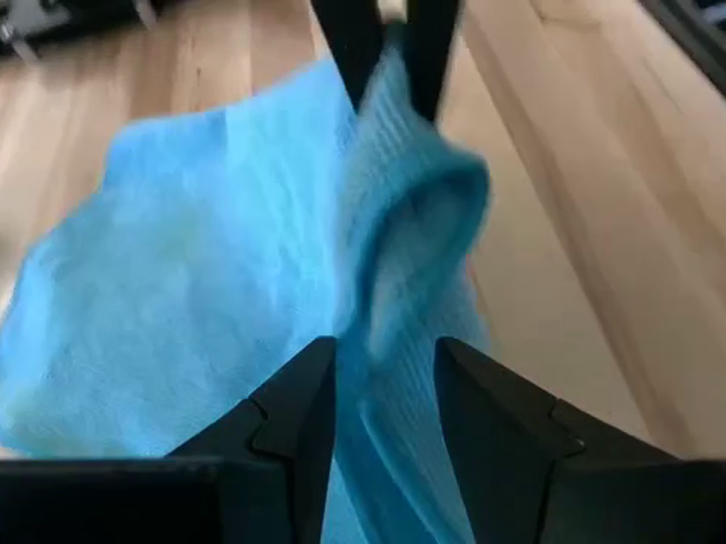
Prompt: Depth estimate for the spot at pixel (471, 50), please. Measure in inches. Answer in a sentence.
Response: The camera is separated from the spot at pixel (471, 50) by 11 inches.

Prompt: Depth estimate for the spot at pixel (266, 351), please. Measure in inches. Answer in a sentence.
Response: The camera is separated from the spot at pixel (266, 351) by 8 inches.

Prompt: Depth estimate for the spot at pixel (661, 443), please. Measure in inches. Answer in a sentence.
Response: The camera is separated from the spot at pixel (661, 443) by 6 inches.

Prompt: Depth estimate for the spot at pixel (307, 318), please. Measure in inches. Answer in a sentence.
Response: The camera is separated from the spot at pixel (307, 318) by 8 inches.

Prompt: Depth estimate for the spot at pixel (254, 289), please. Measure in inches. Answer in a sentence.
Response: The camera is separated from the spot at pixel (254, 289) by 9 inches.

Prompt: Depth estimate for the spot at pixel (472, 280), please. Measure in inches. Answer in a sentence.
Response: The camera is separated from the spot at pixel (472, 280) by 8 inches.

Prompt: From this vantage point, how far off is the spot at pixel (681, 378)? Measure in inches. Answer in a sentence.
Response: The distance from the camera to the spot at pixel (681, 378) comes out to 7 inches.

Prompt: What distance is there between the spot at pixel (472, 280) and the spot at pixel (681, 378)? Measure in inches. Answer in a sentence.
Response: Going straight from the spot at pixel (472, 280) to the spot at pixel (681, 378) covers 3 inches.

